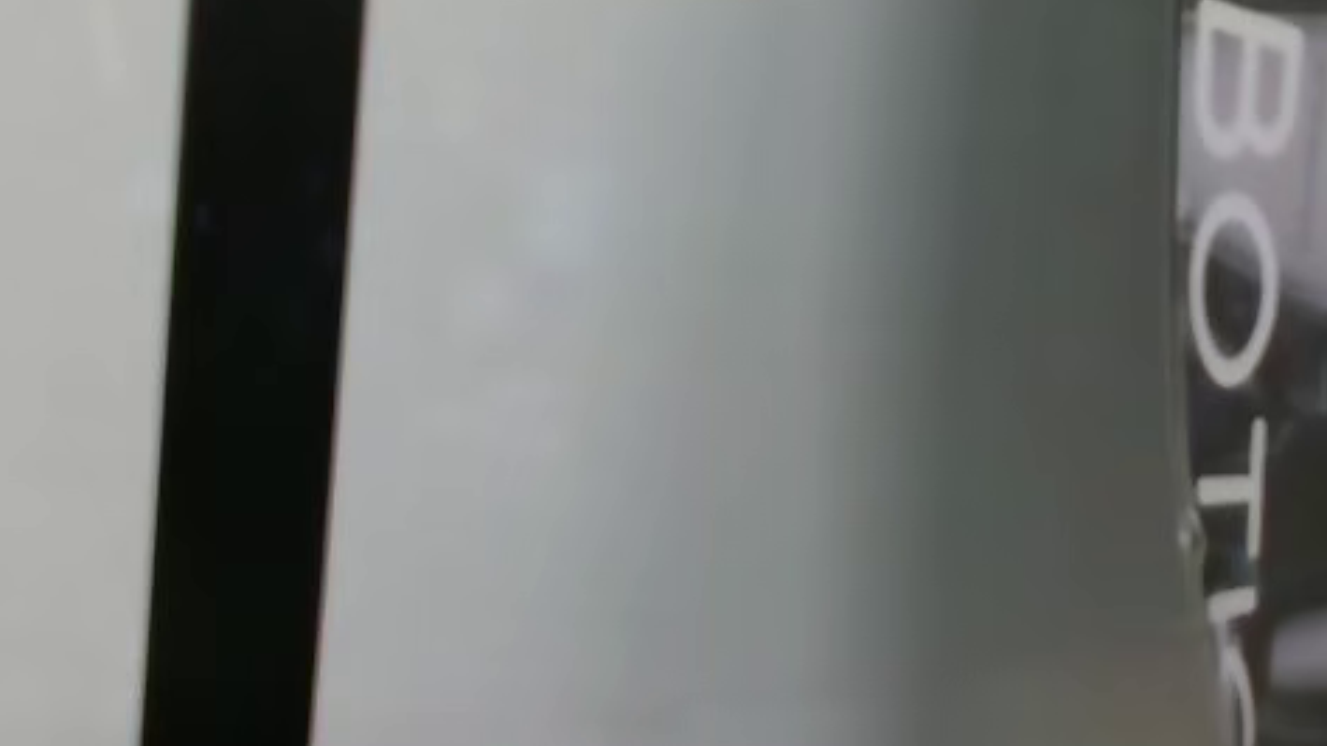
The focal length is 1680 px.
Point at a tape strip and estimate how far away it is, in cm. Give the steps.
Pixel: (242, 517)
Edge pixels: (159, 512), (327, 524)
Size in the image = sqrt((327 - 159)^2 + (524 - 512)^2) = 168 px
Actual size ≈ 1.6 cm
Distance from the camera = focal length * actual size / size in the image = 1680 * 1.6 / 168 = 16.0 cm
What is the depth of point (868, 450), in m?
0.212
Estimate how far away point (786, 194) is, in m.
0.196
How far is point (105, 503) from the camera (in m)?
0.155
